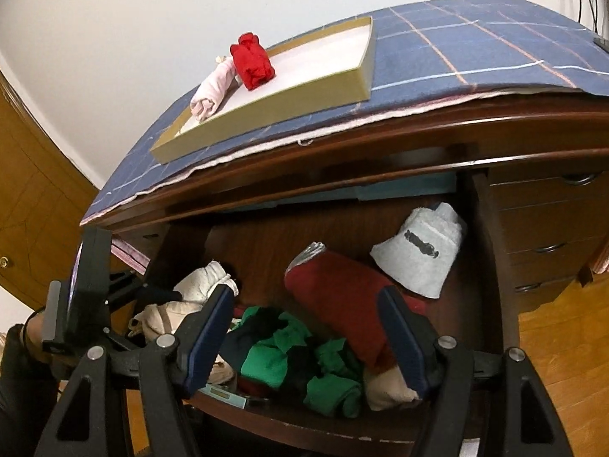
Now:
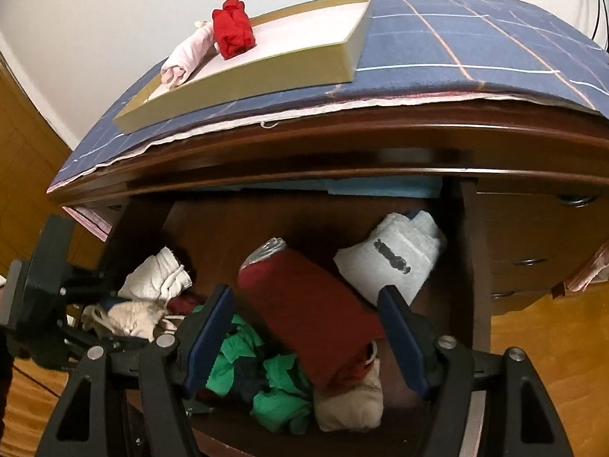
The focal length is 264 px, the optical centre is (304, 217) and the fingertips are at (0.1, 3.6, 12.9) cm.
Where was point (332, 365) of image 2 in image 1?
[377, 345]
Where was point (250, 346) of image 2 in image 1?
[302, 336]
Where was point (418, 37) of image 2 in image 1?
[419, 52]
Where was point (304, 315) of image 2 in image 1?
[349, 301]
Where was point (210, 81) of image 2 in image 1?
[242, 110]
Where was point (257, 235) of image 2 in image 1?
[298, 244]
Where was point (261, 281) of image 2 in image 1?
[306, 279]
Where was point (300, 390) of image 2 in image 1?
[351, 370]
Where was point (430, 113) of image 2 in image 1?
[436, 117]
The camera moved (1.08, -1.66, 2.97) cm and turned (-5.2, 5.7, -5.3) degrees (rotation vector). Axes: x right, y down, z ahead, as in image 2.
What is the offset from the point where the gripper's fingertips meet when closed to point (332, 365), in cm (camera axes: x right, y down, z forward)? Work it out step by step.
Match in image 1: (377, 345)
Lens distortion: large, but it has little effect on this depth
Corrected for the turn = (377, 345) rotated by (5.2, -5.7, 5.3) degrees = (337, 319)
Shift in y = 319 - 365 = -46 px
Pixels from centre = 319 - 217 = 102 px
Depth = (focal length * move down - pixels from centre * move ahead) / shift = (264 * (-1.66) - 102 * 2.97) / (-46) = (-438.24 - 302.94) / (-46) = -741.18 / (-46) = 16.1 cm
Right of the camera ~ 1.9 cm
Down from the camera ~ 10.2 cm
Offset = (right, down, depth) - fingertips = (1.9, 10.2, 16.1) - (0.1, 3.6, 12.9) = (1.8, 6.6, 3.2) cm
Between the fingers? no
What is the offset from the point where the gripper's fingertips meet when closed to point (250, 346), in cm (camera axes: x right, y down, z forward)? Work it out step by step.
Match in image 1: (302, 336)
Lens distortion: too large to triangulate
Depth ~ 19.3 cm
Right of the camera ~ -4.4 cm
Down from the camera ~ 10.4 cm
Offset = (right, down, depth) - fingertips = (-4.4, 10.4, 19.3) - (0.1, 3.6, 12.9) = (-4.5, 6.8, 6.4) cm
Between the fingers? no
